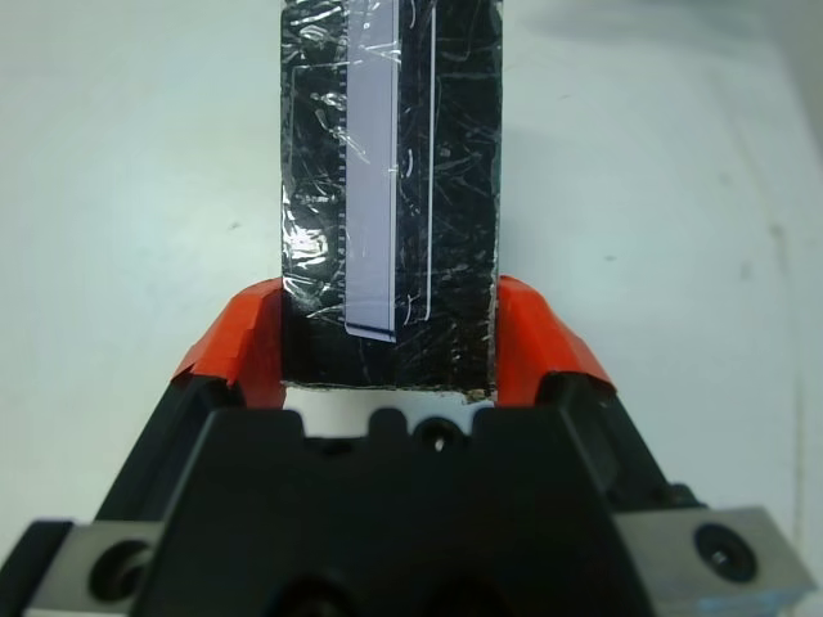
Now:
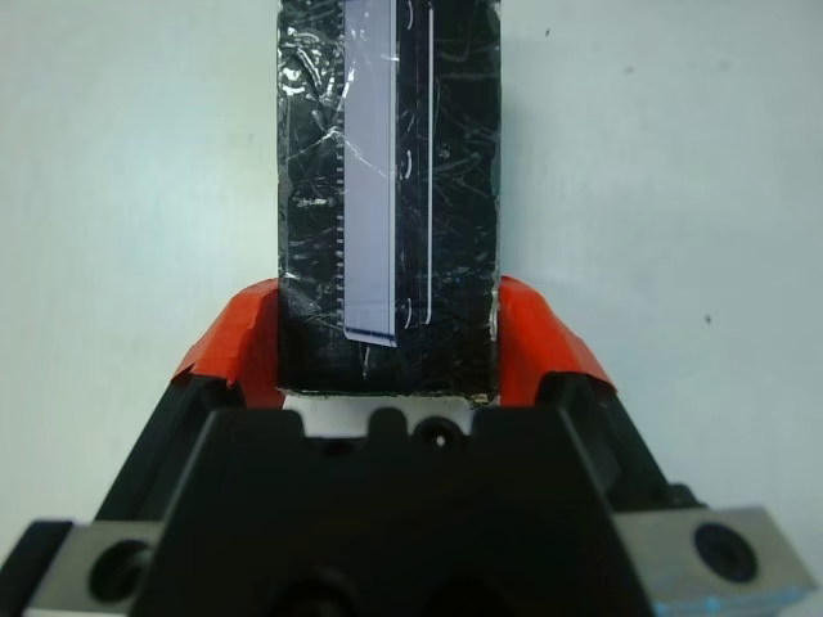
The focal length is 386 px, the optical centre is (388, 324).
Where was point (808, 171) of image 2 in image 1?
[669, 173]
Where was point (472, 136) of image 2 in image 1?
moved
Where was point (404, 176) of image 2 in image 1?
moved
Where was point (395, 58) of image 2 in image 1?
[397, 57]
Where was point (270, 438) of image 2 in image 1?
on the gripper
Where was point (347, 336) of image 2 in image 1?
moved
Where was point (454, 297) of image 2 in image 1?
moved
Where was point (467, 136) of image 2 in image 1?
moved
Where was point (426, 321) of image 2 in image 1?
moved
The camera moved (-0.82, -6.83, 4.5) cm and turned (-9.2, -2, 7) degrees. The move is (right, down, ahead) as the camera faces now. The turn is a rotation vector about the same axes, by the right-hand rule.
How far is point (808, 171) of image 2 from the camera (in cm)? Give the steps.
In image 1: (669, 173)
Lens distortion: too large to triangulate
Estimated depth ≈ 12.3 cm
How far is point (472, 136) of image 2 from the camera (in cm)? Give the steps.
In image 1: it moved, so can't triangulate
Estimated depth ≈ 9.7 cm
